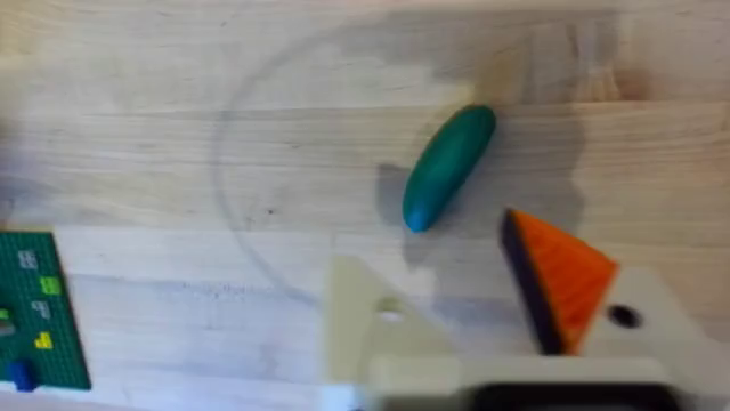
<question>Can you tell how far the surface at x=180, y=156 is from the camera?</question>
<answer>Depth: 32.3 centimeters.</answer>
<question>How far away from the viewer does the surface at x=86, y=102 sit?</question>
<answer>32.6 centimeters.</answer>
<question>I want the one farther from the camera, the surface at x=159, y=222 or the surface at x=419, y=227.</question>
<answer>That would be the surface at x=159, y=222.</answer>
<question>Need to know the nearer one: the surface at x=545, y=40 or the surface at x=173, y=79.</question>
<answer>The surface at x=545, y=40, I think.</answer>
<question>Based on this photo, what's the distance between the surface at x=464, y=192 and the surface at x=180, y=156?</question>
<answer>Straight line: 21.7 centimeters.</answer>
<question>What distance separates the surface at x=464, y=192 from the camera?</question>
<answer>About 28.9 centimeters.</answer>
